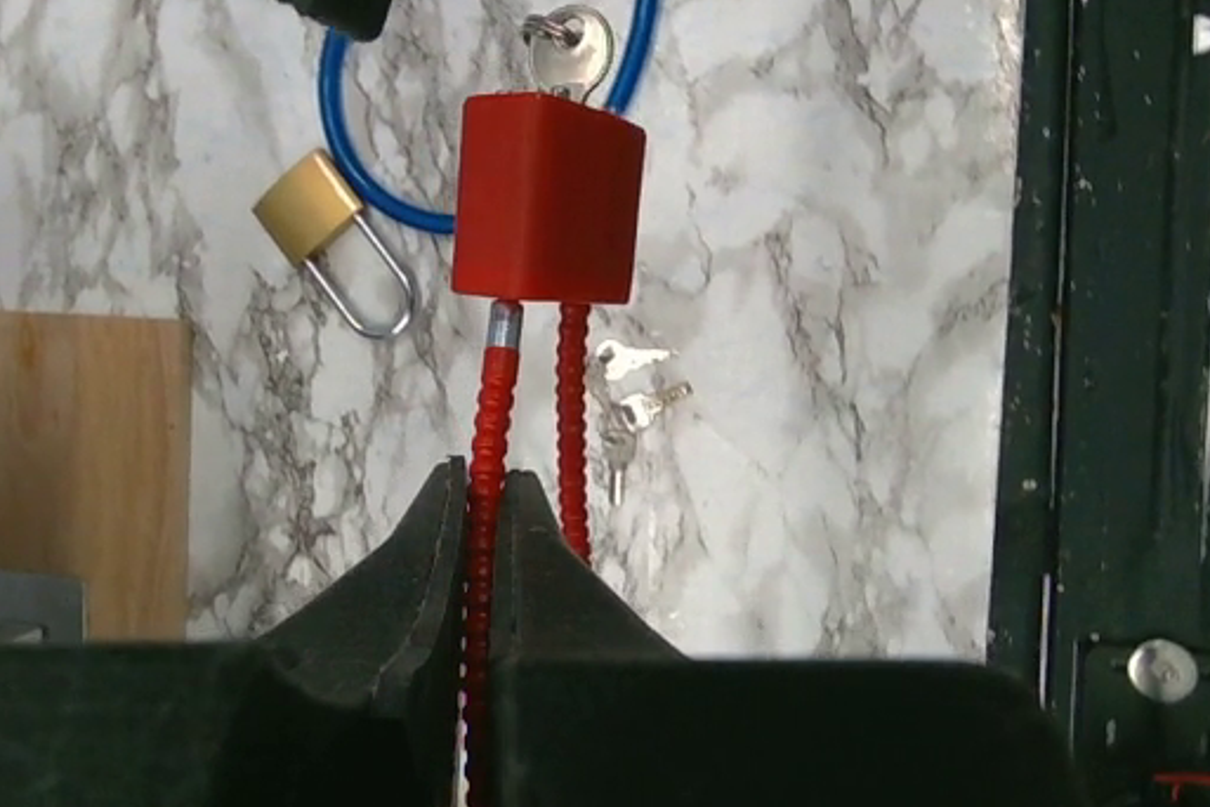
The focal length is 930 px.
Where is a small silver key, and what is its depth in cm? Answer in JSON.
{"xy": [574, 36], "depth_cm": 50.2}
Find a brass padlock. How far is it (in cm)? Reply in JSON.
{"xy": [312, 206], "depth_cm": 53.3}
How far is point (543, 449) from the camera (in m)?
0.52
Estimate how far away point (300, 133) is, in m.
0.55
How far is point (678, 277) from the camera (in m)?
0.50
